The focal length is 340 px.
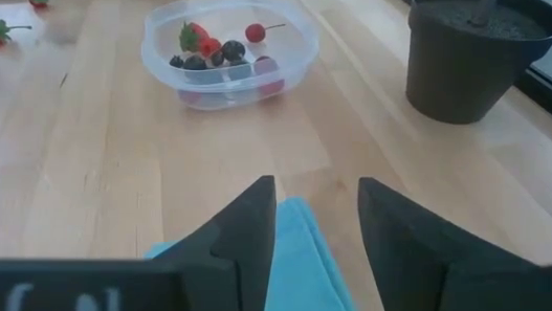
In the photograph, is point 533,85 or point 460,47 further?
point 533,85

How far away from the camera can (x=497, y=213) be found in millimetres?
247

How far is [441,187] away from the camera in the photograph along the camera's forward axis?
26.4 centimetres

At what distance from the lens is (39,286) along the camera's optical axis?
0.036 meters

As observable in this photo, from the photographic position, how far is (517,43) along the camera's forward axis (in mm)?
244

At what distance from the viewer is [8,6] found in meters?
0.503

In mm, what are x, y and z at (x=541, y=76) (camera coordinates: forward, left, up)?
(338, -273, 81)

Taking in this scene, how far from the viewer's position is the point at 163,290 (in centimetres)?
3.6

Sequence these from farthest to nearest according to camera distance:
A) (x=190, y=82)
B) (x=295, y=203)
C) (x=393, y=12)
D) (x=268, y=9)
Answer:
(x=393, y=12)
(x=268, y=9)
(x=190, y=82)
(x=295, y=203)

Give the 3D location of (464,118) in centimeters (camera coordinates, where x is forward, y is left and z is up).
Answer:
(31.3, -17.7, 3.4)

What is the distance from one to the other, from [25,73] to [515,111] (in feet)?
1.715

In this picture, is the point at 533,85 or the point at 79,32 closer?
the point at 533,85

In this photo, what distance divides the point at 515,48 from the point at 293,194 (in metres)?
0.201

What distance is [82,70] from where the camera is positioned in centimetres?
38.4

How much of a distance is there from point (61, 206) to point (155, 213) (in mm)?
71

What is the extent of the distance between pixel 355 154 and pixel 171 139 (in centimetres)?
16.2

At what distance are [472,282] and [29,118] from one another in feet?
1.258

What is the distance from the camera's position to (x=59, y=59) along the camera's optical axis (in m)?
0.402

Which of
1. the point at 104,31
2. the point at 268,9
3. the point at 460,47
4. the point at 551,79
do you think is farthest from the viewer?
the point at 104,31

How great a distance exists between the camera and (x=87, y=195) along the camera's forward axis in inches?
10.32

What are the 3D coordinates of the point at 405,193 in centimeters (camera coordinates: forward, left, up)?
(26.1, -10.1, -2.9)

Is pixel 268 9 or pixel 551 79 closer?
pixel 551 79

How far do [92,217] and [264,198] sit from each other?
0.681ft
